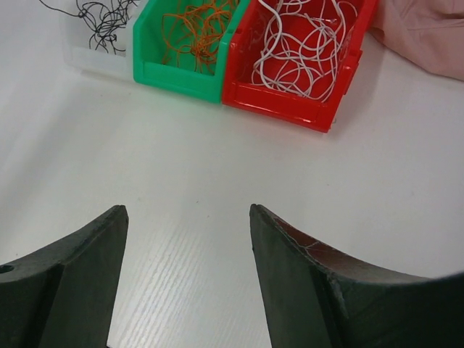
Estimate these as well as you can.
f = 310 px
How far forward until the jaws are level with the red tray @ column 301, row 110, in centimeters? About 17.3 cm.
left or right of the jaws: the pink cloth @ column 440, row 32 Right.
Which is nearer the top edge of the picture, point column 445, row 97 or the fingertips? Point column 445, row 97.
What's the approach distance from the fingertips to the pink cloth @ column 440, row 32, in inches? About 9.5 in.
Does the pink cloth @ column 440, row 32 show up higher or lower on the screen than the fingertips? Higher.
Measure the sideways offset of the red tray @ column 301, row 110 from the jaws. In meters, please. Right 0.116 m.
